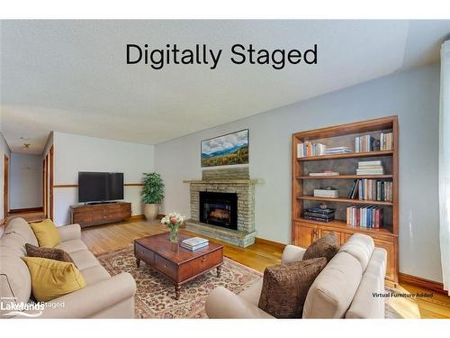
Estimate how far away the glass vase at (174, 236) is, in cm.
248.2
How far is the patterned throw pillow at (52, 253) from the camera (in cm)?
153.4
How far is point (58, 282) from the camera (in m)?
1.249
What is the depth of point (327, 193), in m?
2.844
